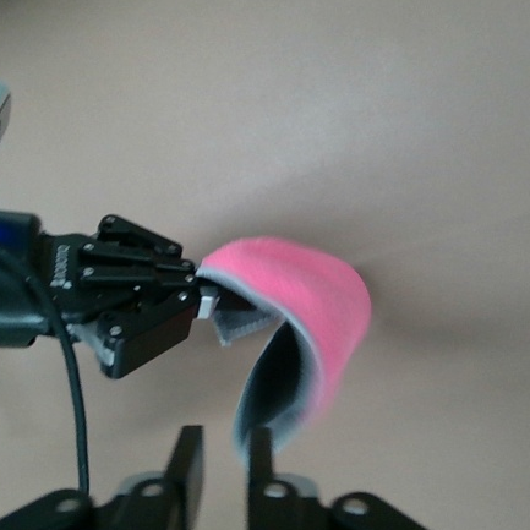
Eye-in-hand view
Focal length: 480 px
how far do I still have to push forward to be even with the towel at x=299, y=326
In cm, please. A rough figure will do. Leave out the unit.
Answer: 15
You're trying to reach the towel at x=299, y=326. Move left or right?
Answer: right
